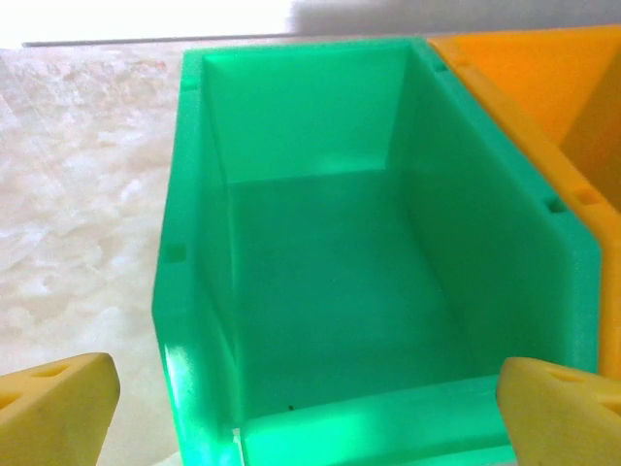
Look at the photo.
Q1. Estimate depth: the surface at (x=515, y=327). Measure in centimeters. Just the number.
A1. 13.4

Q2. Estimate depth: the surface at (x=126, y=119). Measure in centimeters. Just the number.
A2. 28.6

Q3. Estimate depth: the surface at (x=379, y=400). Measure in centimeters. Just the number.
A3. 10.5

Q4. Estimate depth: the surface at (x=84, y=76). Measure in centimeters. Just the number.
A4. 33.2

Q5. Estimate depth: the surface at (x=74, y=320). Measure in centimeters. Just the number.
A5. 17.7

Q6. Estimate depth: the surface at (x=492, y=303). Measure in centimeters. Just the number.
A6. 14.7

